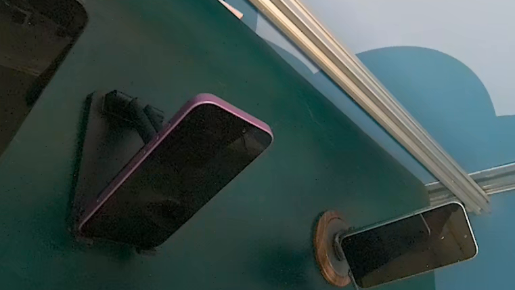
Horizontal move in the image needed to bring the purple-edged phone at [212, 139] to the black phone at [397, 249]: right.
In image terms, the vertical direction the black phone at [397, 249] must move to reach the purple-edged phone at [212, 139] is up.
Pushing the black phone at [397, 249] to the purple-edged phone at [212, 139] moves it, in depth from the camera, closer
